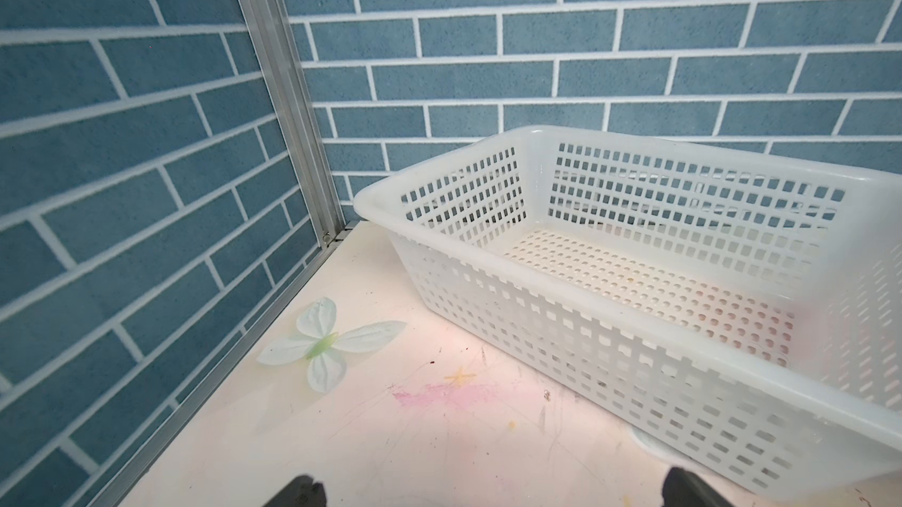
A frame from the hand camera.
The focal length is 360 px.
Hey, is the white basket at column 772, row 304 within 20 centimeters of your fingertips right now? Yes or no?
no
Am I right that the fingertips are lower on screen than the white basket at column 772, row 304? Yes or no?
yes
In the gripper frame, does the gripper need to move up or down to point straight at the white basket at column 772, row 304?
down
